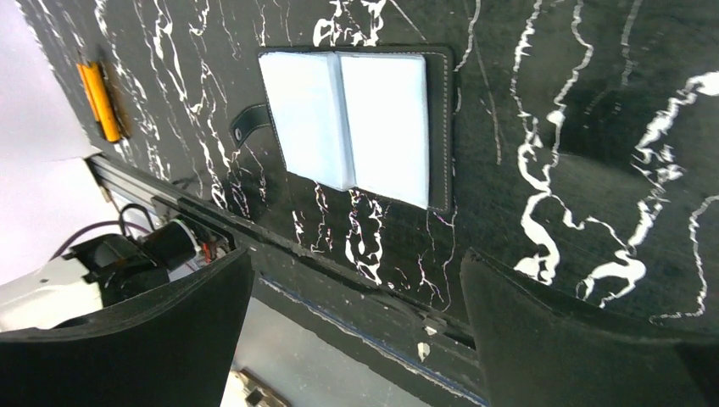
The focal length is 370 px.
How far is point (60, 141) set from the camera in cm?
63.4

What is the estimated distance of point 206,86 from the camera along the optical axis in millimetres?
342

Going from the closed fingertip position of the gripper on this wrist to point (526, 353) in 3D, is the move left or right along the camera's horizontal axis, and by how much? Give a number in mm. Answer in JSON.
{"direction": "right", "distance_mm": 43}

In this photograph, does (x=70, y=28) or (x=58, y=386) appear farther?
(x=70, y=28)

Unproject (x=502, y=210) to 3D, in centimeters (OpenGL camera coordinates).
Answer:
(8.6, -0.2, -22.3)

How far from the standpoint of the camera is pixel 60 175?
65.3 centimetres

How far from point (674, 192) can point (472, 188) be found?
0.316 feet

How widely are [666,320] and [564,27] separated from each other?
164mm

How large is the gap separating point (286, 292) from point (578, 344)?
16.61 inches

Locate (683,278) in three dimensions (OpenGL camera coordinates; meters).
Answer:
(0.161, -0.035, -0.181)

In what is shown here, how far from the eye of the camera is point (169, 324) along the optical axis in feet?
0.274

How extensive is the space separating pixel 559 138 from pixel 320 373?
18.44 inches

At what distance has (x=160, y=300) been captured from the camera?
0.291ft

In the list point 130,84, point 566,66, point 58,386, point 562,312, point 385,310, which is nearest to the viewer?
point 58,386

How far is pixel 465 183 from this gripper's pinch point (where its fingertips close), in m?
0.109

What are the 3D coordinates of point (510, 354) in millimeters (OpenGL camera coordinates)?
(41, -40, -100)

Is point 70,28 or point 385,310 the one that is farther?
point 70,28

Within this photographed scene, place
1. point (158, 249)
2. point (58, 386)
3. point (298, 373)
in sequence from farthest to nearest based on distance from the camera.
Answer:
point (298, 373)
point (158, 249)
point (58, 386)

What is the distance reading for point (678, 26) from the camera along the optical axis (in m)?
0.138

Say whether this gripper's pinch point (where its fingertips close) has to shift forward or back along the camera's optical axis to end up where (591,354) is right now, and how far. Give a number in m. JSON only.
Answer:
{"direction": "back", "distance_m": 0.084}

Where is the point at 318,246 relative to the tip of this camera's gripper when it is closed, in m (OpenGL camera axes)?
(-0.039, -0.019, -0.215)

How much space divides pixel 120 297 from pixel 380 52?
427 mm

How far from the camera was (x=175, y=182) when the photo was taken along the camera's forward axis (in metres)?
0.501

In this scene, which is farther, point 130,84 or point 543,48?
point 130,84

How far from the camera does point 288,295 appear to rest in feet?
1.504

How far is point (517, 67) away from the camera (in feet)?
0.584

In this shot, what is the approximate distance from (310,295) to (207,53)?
0.275 meters
